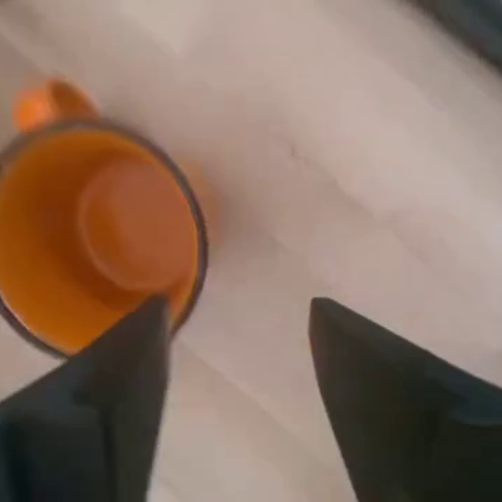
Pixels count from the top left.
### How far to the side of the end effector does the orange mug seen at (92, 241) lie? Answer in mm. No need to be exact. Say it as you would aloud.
Left by eighty-three millimetres.

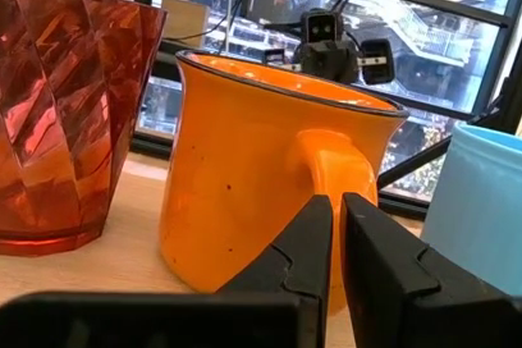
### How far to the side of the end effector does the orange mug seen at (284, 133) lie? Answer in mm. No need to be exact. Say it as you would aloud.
Left by fifteen millimetres.

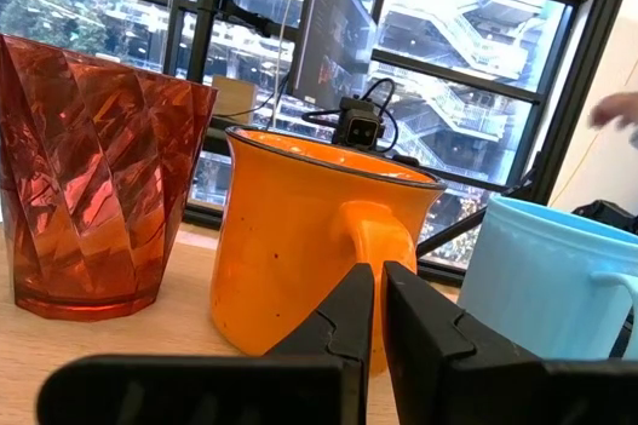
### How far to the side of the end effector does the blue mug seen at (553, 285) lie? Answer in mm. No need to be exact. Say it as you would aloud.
Right by ninety millimetres.

